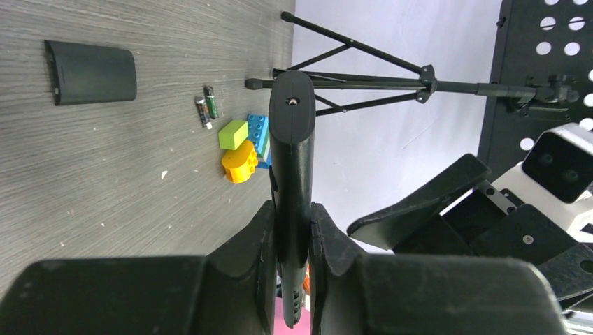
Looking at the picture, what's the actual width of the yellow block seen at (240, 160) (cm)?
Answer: It's about 5.4 cm across.
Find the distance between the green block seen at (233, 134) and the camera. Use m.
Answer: I'd say 0.418 m.
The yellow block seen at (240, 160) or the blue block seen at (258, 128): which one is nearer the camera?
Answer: The yellow block is nearer.
